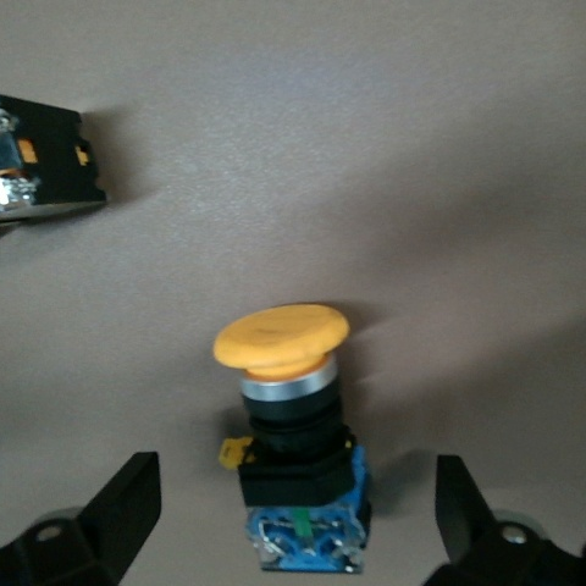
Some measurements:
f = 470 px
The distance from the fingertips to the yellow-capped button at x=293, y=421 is 41 mm.
